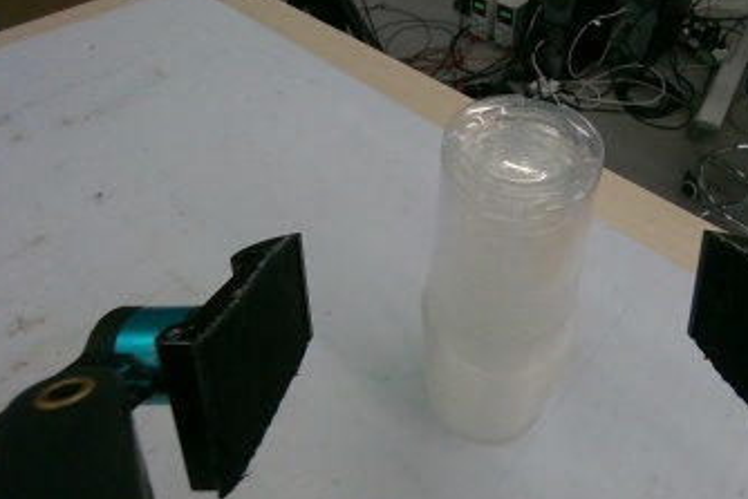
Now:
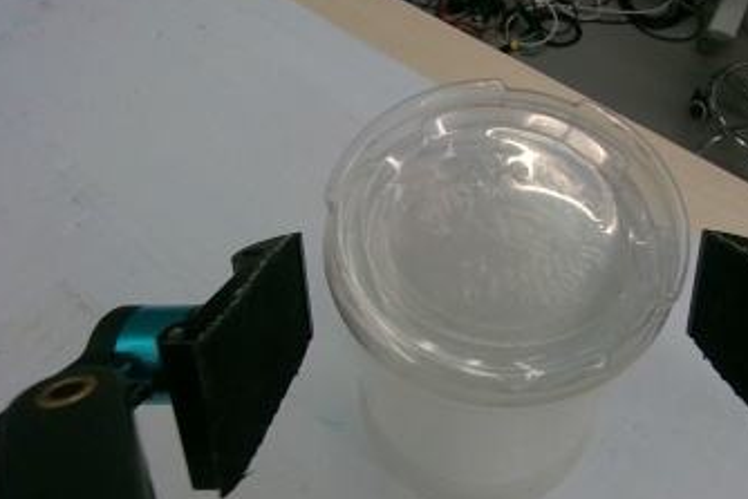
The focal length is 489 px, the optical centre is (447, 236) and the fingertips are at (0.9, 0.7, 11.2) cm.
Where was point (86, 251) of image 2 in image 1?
[189, 249]
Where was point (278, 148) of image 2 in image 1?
[341, 182]
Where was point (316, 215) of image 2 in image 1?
[372, 231]
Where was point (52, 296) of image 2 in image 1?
[162, 281]
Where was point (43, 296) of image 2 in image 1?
[156, 280]
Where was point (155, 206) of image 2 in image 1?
[244, 219]
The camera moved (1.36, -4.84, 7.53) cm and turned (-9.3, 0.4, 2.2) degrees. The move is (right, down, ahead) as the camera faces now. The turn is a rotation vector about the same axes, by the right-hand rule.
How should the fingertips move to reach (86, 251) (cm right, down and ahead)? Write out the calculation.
Match in image 1: (189, 249)
Lens distortion: small
With the camera's turn undone = (189, 249) rotated by (9.3, -0.4, -2.2) degrees = (182, 179)
Parallax in x = 182 - 86 = 96 px
Pixels from centre = 182 - 447 = -265 px
Depth = (focal length * move right - pixels from centre * move ahead) / parallax = (489 * 1.36 - (-265) * 7.53) / 96 = (665.04 - (-1995.45)) / 96 = 2660.49 / 96 = 27.7 cm
Right of the camera ≈ -20.7 cm
Down from the camera ≈ 0.9 cm
Offset = (right, down, depth) - fingertips = (-20.7, 0.9, 27.7) - (0.9, 0.7, 11.2) = (-21.6, 0.2, 16.5) cm
If I closed now, would that point be between the fingertips? no
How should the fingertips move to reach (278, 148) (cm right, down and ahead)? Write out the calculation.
Match in image 1: (341, 182)
Lens distortion: small
With the camera's turn undone = (341, 182) rotated by (9.3, -0.4, -2.2) degrees = (330, 104)
Parallax in x = 330 - 278 = 52 px
Pixels from centre = 330 - 447 = -117 px
Depth = (focal length * move right - pixels from centre * move ahead) / parallax = (489 * 1.36 - (-117) * 7.53) / 52 = (665.04 - (-881.01)) / 52 = 1546.05 / 52 = 29.7 cm
Right of the camera = (x - centre x) * depth / focal length = (278 - 447) * 29.7 / 489 = -10.3 cm
Down from the camera = (y - centre y) * depth / focal length = (148 - 236) * 29.7 / 489 = -5.3 cm
Offset = (right, down, depth) - fingertips = (-10.3, -5.3, 29.7) - (0.9, 0.7, 11.2) = (-11.2, -6.0, 18.5) cm
If I closed now, would that point be between the fingertips? no
